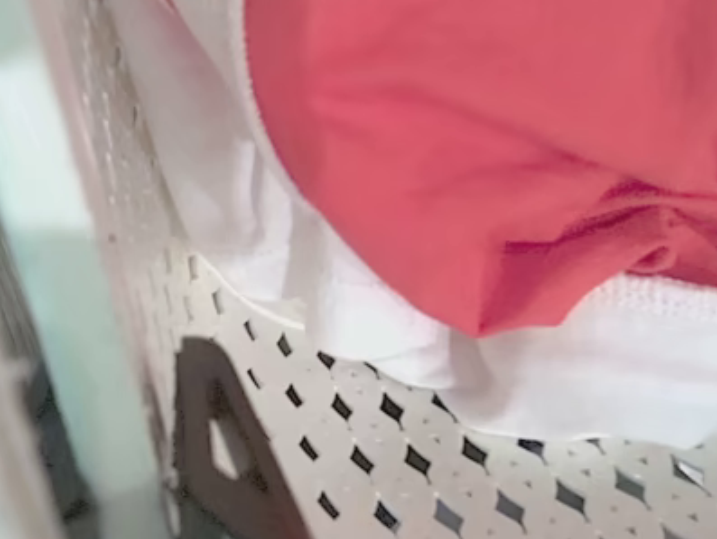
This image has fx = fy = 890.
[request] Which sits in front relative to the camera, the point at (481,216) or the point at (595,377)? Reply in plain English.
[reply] The point at (481,216) is nearer the lens.
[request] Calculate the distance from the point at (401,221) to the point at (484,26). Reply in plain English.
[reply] Looks like 3.1 centimetres.
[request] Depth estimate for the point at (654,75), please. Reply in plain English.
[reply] 13.8 centimetres.
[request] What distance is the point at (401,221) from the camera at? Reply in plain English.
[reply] Close to 13.8 centimetres.
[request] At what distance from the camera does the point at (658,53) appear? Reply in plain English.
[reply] Looks like 13.6 centimetres.
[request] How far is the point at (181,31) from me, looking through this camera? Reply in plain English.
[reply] It's about 11.7 centimetres away.
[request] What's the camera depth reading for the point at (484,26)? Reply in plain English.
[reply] Depth: 12.5 centimetres.
